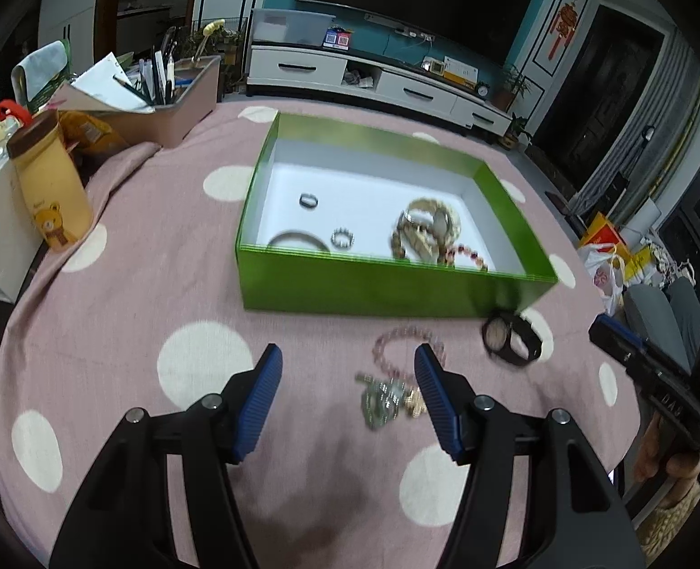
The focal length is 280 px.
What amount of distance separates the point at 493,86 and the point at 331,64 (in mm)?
1441

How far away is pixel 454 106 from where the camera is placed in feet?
5.318

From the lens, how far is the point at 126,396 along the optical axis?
13.5 centimetres

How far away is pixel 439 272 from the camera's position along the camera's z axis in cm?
17.6

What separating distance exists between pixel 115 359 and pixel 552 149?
3366mm

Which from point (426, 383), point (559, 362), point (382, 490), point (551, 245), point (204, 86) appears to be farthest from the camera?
point (551, 245)

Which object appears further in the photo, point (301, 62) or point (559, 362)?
point (301, 62)

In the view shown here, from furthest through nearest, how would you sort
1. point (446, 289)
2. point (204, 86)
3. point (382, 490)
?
point (204, 86) > point (446, 289) > point (382, 490)

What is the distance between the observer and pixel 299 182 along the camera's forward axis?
0.979 ft

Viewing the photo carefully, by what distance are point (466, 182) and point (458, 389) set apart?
1.138 feet

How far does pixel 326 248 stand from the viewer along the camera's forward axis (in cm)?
24.5

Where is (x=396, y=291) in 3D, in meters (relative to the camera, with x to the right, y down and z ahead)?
(0.033, 0.005, 0.193)

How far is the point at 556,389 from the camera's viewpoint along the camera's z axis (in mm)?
228

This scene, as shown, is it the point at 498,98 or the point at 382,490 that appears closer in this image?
the point at 382,490

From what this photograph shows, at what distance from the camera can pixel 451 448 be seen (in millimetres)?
66

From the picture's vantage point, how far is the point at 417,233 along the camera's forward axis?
268 millimetres

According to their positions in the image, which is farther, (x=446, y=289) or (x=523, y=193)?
(x=523, y=193)

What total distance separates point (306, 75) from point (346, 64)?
259 mm

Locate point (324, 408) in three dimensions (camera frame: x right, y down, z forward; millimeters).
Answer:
(-17, 85, 176)

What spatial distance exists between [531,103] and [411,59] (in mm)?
1299

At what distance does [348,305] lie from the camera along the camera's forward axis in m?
0.206

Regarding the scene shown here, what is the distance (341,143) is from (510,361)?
0.296 metres

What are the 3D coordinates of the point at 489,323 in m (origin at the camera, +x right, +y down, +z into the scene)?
(0.133, 0.037, 0.238)
